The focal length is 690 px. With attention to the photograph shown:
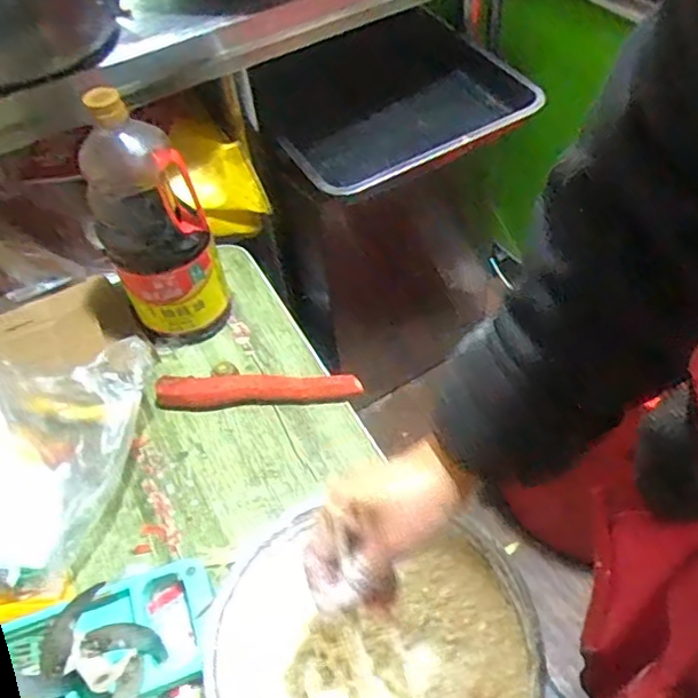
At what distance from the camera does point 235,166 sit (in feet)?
3.462

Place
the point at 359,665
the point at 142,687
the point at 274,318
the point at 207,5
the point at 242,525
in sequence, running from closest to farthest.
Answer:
the point at 359,665 < the point at 142,687 < the point at 242,525 < the point at 274,318 < the point at 207,5

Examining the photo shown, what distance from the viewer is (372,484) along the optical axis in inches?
27.79

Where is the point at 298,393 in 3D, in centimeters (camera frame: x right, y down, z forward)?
(-5.7, 4.9, 77.3)

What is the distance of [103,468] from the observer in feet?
2.240

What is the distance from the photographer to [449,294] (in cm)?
146.9

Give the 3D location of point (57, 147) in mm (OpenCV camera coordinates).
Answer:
(-427, -296, 1011)

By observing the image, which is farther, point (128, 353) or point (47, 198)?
point (47, 198)

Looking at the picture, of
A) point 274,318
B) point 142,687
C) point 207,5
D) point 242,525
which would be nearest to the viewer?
point 142,687

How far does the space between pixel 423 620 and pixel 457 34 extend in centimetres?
122.4

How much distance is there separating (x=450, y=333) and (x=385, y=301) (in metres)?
0.219

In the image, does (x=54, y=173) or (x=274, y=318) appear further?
(x=54, y=173)

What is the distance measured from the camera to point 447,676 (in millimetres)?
498

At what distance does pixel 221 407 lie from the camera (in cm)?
79.4

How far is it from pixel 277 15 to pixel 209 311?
496 mm

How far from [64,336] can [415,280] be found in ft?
2.261

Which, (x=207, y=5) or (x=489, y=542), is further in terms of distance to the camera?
(x=207, y=5)

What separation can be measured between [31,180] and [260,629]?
0.791 m

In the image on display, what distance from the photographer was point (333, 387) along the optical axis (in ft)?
2.521

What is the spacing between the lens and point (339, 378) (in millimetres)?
767

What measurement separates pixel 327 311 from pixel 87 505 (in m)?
0.737

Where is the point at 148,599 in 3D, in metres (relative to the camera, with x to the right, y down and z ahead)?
(-0.187, 0.232, 0.640)

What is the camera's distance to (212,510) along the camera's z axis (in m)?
0.695
